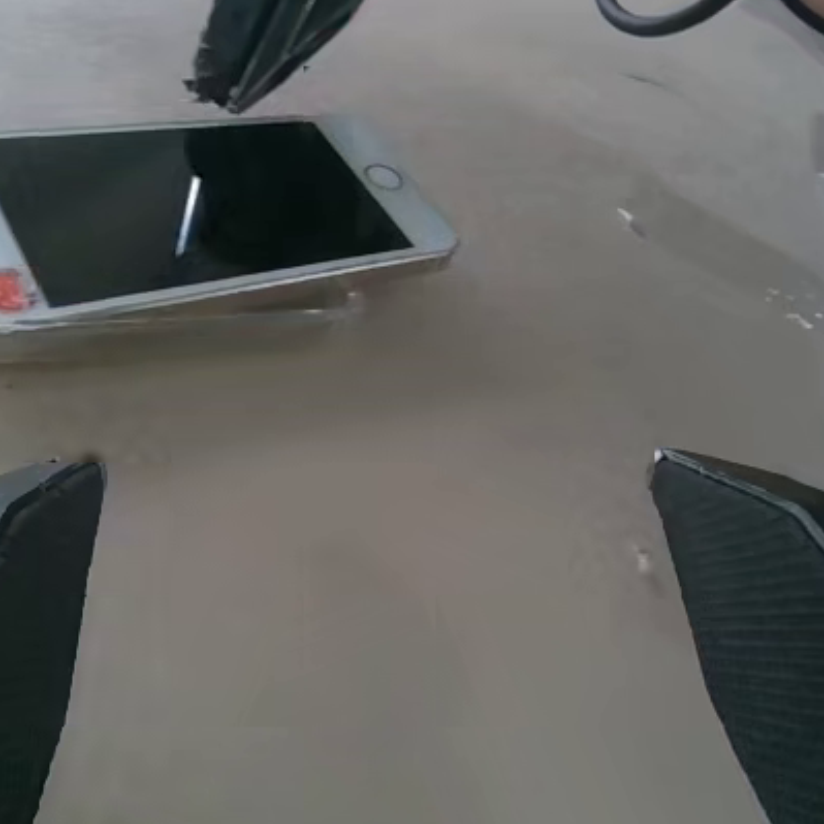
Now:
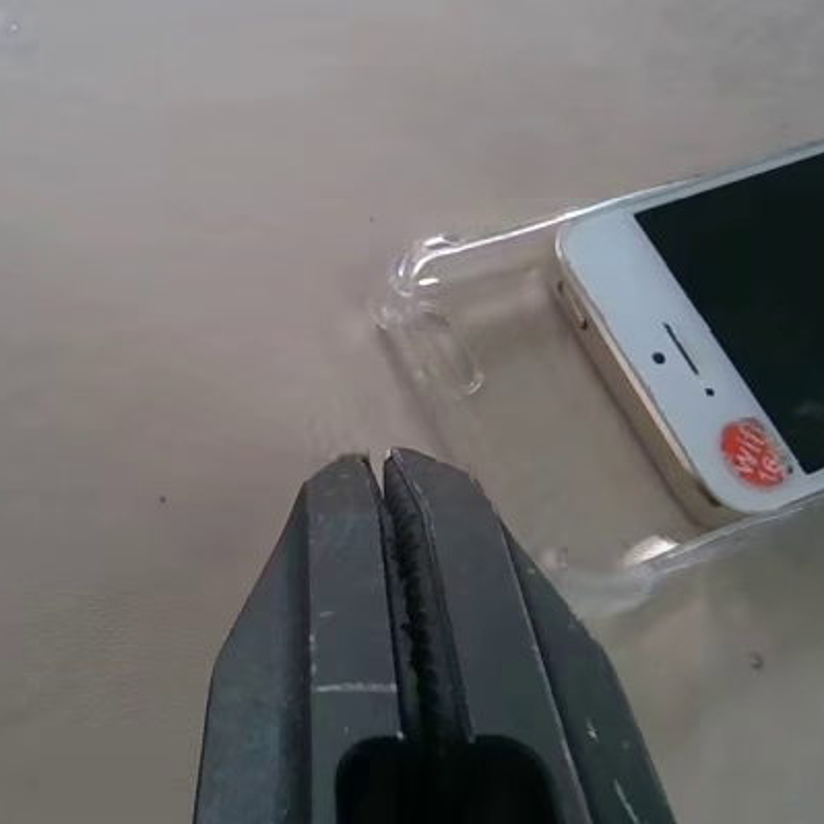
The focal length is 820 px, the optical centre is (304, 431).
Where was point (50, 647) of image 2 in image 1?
out of view
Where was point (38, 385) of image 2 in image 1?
out of view
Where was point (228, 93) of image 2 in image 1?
out of view
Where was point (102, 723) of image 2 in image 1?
out of view
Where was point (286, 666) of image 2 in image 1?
out of view
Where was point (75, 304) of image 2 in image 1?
out of view
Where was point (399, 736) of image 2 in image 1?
out of view
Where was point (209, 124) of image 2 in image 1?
out of view
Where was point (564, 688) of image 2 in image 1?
on the gripper
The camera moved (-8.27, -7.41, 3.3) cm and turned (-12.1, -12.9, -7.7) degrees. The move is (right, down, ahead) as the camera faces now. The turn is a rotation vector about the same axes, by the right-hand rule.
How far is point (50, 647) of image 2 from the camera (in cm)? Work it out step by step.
Same point in image 1: out of view, so can't triangulate
Depth ≈ 10.2 cm
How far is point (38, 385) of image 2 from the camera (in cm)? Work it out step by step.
Same point in image 1: out of view, so can't triangulate
Depth ≈ 11.7 cm
